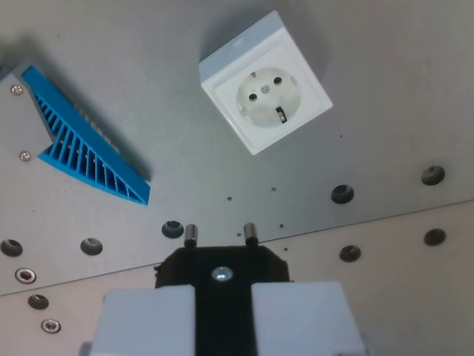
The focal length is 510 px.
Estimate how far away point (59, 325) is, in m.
0.46
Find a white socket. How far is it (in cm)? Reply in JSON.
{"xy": [260, 80], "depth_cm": 31.8}
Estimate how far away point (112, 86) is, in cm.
35.5
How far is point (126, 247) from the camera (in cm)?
41.8
